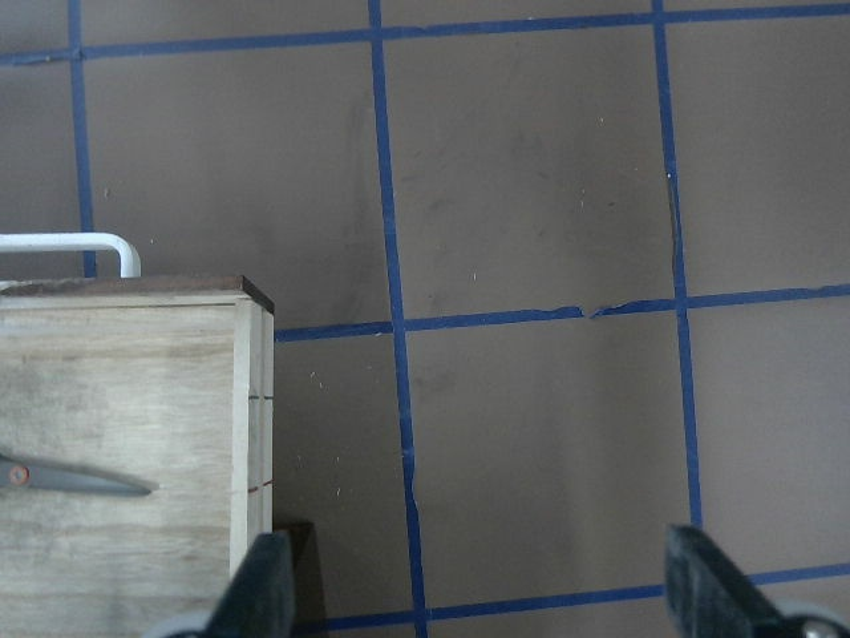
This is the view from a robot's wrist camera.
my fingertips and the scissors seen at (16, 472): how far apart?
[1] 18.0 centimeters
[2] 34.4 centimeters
[2] 34.4 centimeters
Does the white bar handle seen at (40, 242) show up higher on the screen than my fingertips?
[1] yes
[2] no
[1] yes
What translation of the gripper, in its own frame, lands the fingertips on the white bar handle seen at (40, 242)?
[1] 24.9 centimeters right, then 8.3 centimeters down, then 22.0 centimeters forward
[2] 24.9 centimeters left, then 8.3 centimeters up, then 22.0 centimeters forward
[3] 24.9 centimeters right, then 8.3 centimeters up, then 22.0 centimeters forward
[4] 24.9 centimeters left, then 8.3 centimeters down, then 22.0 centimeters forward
[2] 24.9 centimeters left, then 8.3 centimeters up, then 22.0 centimeters forward
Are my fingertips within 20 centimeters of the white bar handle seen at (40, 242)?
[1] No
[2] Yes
[1] No
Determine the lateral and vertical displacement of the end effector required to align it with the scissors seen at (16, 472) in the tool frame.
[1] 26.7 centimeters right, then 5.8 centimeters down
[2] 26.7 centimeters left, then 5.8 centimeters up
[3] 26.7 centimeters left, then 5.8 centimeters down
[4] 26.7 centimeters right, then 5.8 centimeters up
[3] 26.7 centimeters left, then 5.8 centimeters down
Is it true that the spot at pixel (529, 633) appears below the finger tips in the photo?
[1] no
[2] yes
[2] yes
